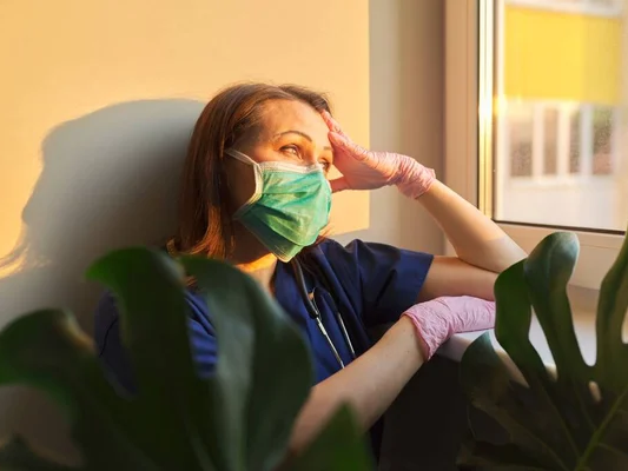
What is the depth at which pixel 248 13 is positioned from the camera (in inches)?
47.4

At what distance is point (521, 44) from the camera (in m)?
1.42

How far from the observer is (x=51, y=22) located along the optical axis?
1027 mm

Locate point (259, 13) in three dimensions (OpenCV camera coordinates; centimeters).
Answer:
(-10, -42, 122)

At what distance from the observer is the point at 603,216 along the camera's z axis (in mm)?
1265

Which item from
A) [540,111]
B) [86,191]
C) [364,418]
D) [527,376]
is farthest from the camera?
[540,111]

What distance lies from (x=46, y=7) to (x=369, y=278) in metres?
0.71

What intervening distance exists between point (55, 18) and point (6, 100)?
0.15 m

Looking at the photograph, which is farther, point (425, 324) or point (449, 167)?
point (449, 167)

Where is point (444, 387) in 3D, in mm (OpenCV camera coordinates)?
(243, 284, 1201)

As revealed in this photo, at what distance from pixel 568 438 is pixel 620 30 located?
2.79 ft

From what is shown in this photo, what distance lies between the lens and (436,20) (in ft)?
4.77

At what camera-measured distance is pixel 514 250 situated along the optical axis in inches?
48.6

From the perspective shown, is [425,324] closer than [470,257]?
Yes

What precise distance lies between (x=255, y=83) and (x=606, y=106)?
2.21 feet

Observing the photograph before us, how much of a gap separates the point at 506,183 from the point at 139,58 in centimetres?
84

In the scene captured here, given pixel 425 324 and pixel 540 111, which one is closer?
pixel 425 324

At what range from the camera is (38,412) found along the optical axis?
3.47 feet

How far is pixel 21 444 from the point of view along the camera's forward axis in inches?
16.4

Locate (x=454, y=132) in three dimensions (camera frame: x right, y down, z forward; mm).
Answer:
(316, -232, 1455)

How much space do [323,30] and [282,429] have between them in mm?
1016

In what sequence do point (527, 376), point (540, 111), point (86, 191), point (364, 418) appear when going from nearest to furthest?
point (527, 376)
point (364, 418)
point (86, 191)
point (540, 111)

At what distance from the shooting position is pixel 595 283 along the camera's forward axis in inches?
49.0
